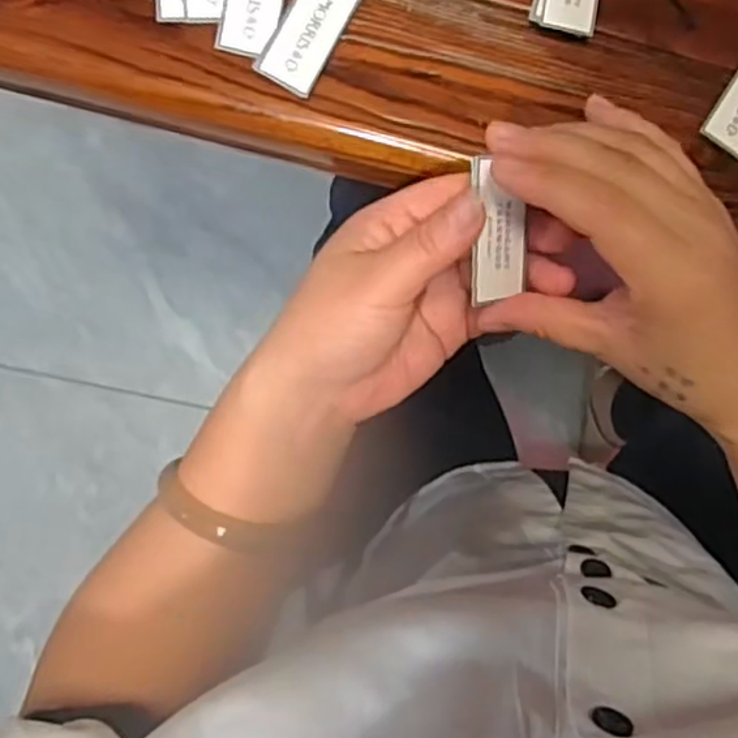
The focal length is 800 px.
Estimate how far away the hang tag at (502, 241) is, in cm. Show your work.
Endpoints: (485, 157), (485, 306)
Physical span ~ 5.8 cm
Span in pixels = 306 - 157 = 149 px
Depth = focal length * physical span / span in pixels = 800 * 5.8 / 149 = 31.1 cm
